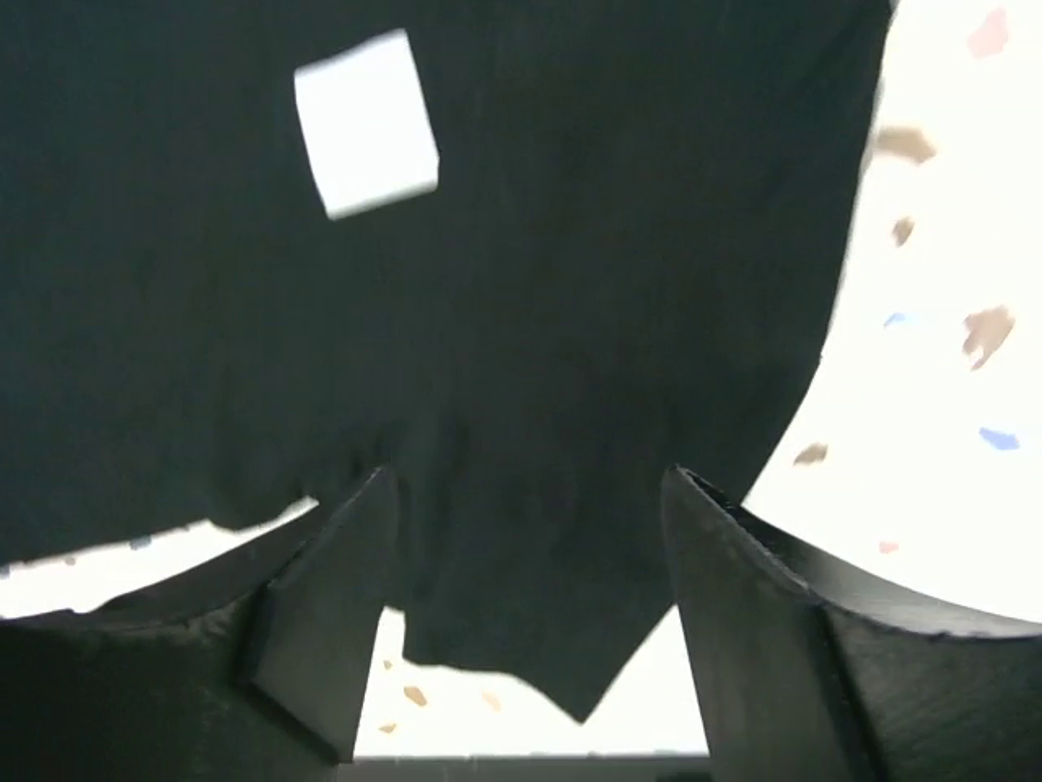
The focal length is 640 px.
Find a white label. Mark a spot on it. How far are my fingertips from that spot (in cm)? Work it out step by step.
Where the fingertips would meet: pixel (527, 478), depth: about 14.9 cm
White label: pixel (367, 123), depth: about 24.1 cm
Forward = object depth - fingertip depth = 24.1 - 14.9 = 9.2 cm
Right of the fingertips: about -6.2 cm
Down from the fingertips: about -12.3 cm
Straight-line distance = sqrt(forward^2 + right^2 + down^2) = sqrt(9.2^2 + (-6.2)^2 + (-12.3)^2) = 16.6 cm
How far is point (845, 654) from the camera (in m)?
0.060
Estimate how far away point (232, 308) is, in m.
0.282
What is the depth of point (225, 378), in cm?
29.4
